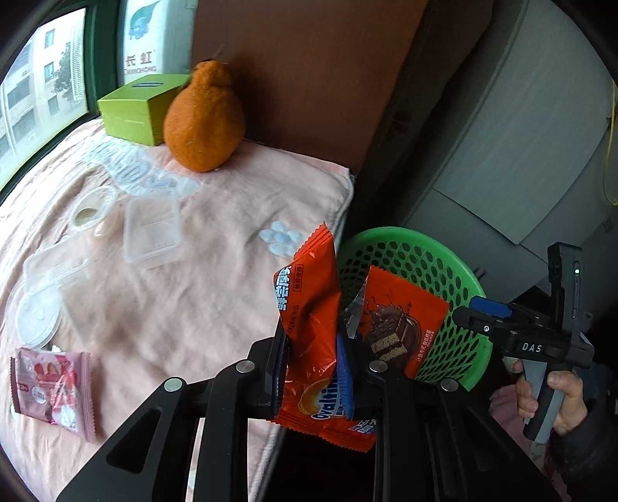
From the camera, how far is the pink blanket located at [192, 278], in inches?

Roughly 8 in from the viewpoint.

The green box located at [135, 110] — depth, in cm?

The green box located at [135, 110] sits about 24 cm away.

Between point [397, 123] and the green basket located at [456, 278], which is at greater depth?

I'd go with point [397, 123].

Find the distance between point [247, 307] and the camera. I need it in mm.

That's 190 mm.

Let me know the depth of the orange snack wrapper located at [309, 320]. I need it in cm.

It's about 10 cm away.

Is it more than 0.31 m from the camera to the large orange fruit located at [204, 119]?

No

